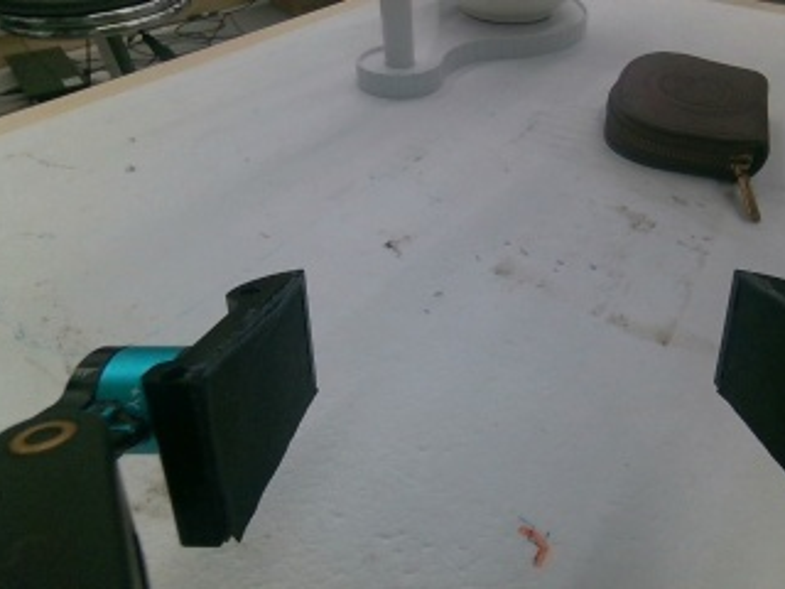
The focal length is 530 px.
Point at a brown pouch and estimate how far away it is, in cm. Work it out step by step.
Position in the image: (688, 111)
Edge pixels: (619, 78), (768, 153)
Size in the image = √((768 - 619)² + (153 - 78)²) = 167 px
True size ≈ 9.3 cm
Depth = focal length × true size / size in the image = 530 × 9.3 / 167 = 29.5 cm
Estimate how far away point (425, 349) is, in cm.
19.2
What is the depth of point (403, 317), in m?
0.203
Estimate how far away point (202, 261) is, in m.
0.225
